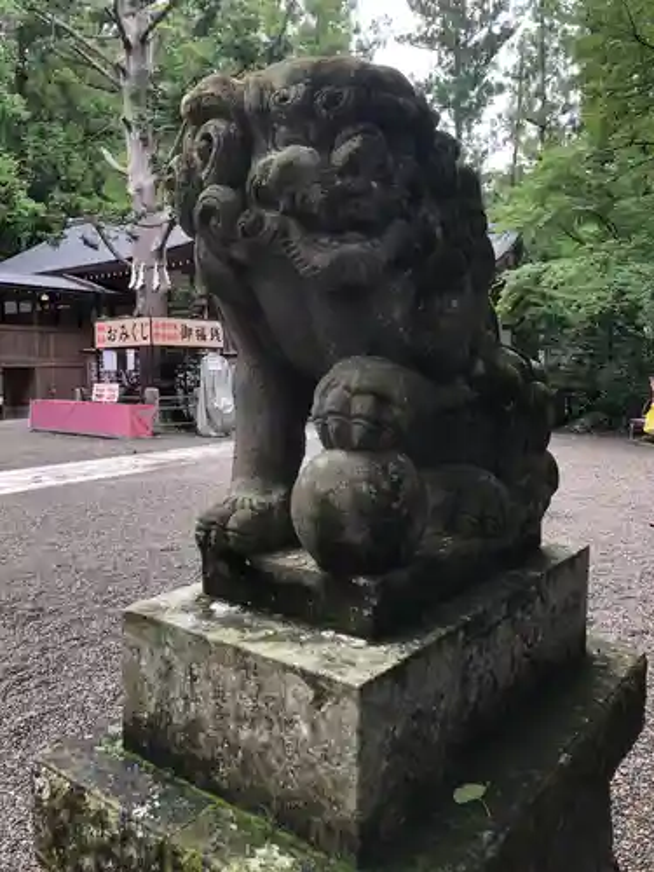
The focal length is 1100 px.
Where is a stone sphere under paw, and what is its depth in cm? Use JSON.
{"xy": [360, 511], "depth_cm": 173.8}
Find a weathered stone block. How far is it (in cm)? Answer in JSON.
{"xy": [340, 698], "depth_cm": 163.8}
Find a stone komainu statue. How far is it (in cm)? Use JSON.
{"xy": [358, 325], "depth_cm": 186.5}
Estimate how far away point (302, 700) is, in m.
1.689
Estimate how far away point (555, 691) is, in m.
2.137
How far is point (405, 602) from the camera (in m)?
1.804
